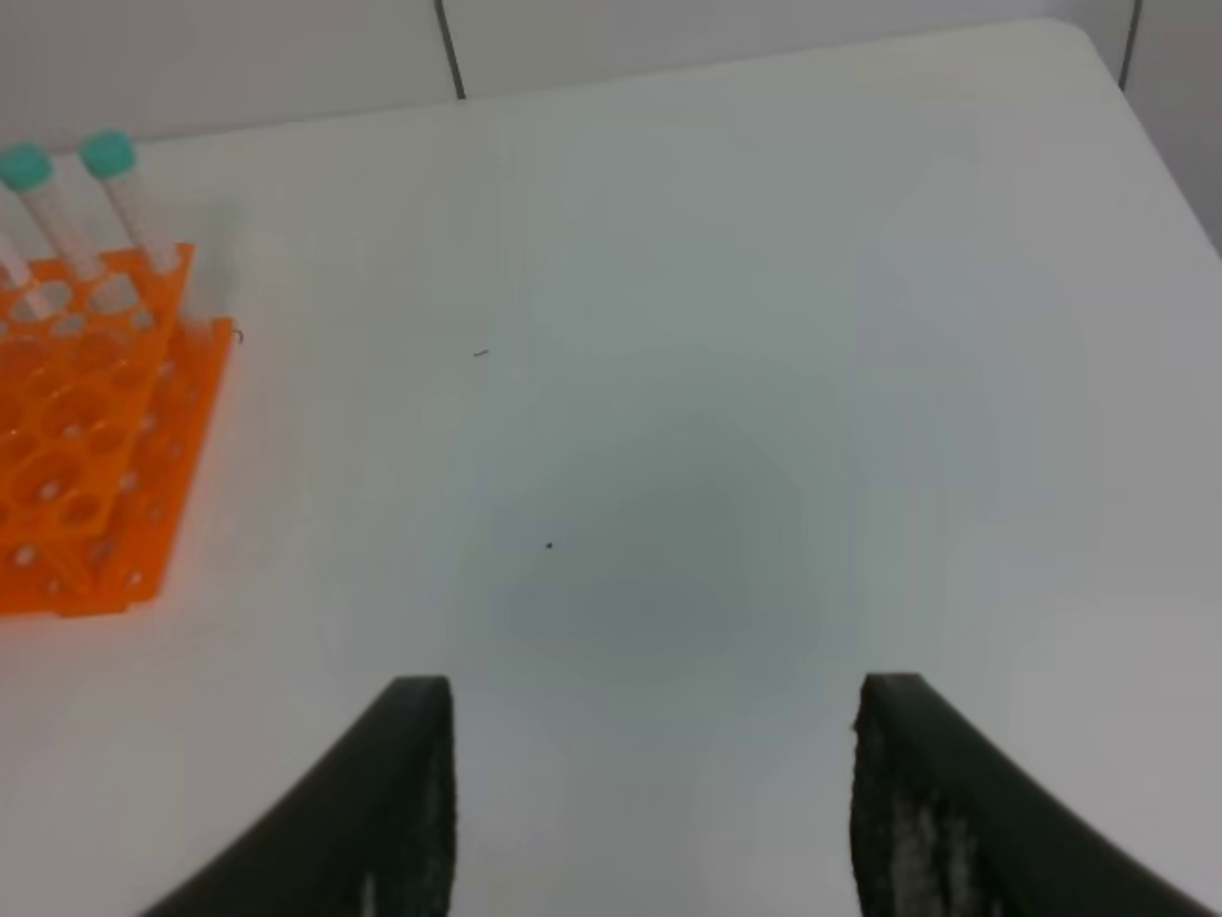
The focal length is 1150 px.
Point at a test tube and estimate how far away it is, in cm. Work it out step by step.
Location: (107, 153)
Edges: (97, 133), (167, 272)
Size in the image = sqrt((167 - 97)**2 + (272 - 133)**2) = 156 px
Actual size ~ 6.6 cm
Distance from the camera = focal length * actual size / size in the image = 1150 * 6.6 / 156 = 48.7 cm
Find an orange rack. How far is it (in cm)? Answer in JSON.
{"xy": [107, 390], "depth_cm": 47.8}
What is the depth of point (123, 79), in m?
0.671
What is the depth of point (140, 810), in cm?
41.0
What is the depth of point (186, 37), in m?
0.652
